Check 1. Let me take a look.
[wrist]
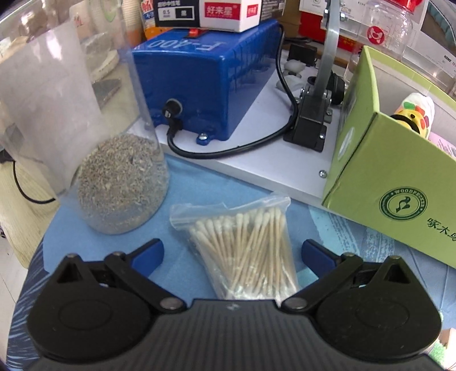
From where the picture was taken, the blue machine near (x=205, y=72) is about 13.4 centimeters away.
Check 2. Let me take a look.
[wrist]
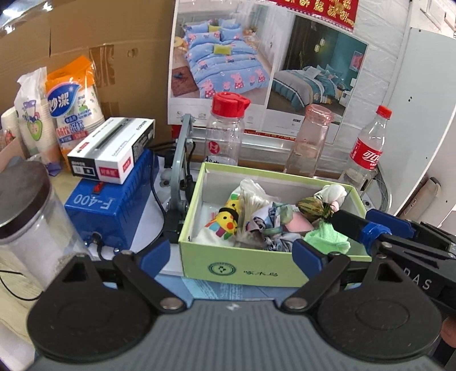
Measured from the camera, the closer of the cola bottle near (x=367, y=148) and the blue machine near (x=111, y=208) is the blue machine.
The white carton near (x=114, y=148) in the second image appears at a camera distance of 27.3 centimeters.
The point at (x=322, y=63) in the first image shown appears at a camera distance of 15.3 centimeters.
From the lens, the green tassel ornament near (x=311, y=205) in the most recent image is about 31.1 centimeters away.
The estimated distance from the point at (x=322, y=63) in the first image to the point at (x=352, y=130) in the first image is 8.0 centimeters.
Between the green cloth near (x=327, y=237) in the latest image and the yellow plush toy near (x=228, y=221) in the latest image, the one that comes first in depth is the green cloth.
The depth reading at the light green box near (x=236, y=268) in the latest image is 24.9 centimeters.
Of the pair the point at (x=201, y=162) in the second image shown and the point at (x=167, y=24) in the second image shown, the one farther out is the point at (x=201, y=162) in the second image shown.
